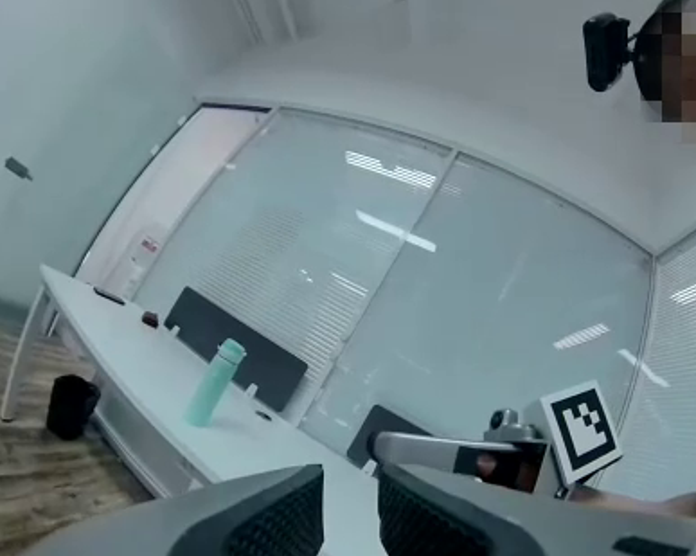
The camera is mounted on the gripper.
Is the spot at (317, 411) nearer the camera than the cup at (213, 384) is?
[1] No [2] Yes
[1] No
Tell me the distance between the cup at (213, 384) and the spot at (124, 166).
[1] 344.9 centimetres [2] 513.2 centimetres [3] 155.8 centimetres [4] 231.8 centimetres
[4] 231.8 centimetres
Let me know the depth of the spot at (227, 351).
[1] 121.3 centimetres [2] 61.4 centimetres
[2] 61.4 centimetres
Is it the case that the spot at (107, 270) lies farther from the camera than the spot at (124, 166)?
[1] Yes [2] No
[1] Yes
Which one is less deep in the scene, the spot at (101, 346) or the spot at (425, 407)?
[1] the spot at (425, 407) [2] the spot at (101, 346)
[2] the spot at (101, 346)
Say whether the spot at (544, 175) is located less than 200 centimetres from the camera that shot this.
[1] No [2] Yes
[2] Yes
what is distance between the spot at (425, 407) and the spot at (317, 411)
[1] 44.7 centimetres [2] 70.1 centimetres
[1] 44.7 centimetres
